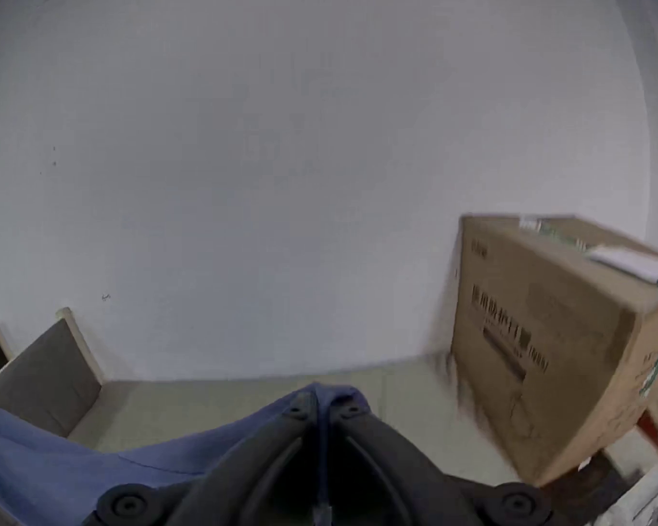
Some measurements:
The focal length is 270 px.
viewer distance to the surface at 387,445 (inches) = 3
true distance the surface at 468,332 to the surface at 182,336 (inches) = 38
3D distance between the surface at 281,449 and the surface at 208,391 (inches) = 38
